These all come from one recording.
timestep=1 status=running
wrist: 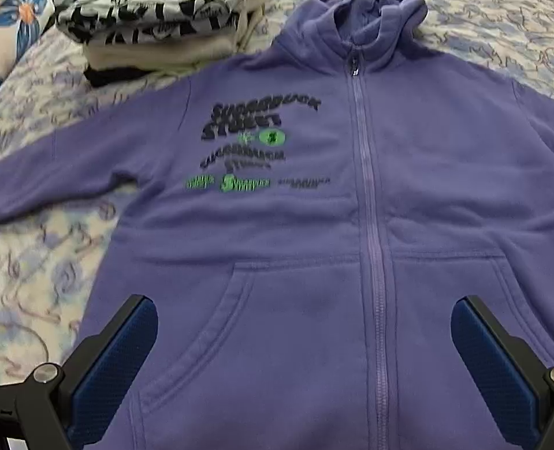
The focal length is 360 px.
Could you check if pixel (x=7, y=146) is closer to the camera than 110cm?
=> Yes
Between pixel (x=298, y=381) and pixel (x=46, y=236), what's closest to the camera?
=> Pixel (x=298, y=381)
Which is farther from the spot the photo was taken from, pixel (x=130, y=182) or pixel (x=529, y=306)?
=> Pixel (x=130, y=182)
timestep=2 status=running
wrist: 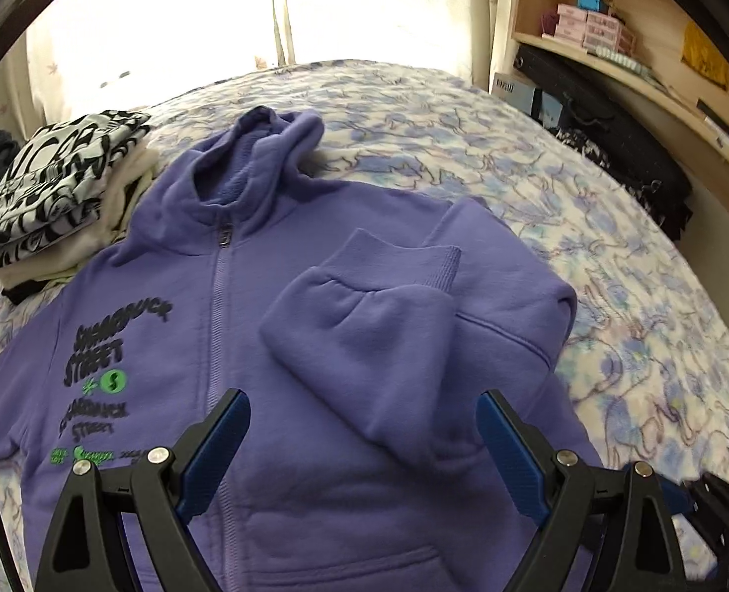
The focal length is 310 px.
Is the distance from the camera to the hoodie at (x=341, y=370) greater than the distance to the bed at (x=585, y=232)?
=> No
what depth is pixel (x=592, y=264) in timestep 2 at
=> 28.6cm
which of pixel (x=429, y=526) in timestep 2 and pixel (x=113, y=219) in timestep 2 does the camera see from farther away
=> Pixel (x=113, y=219) in timestep 2
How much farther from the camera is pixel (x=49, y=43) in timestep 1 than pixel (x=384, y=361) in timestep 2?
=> 50.1cm
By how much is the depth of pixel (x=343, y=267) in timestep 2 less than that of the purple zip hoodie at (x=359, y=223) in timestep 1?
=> 8.5cm
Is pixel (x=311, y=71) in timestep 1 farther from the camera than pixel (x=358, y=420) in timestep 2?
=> Yes
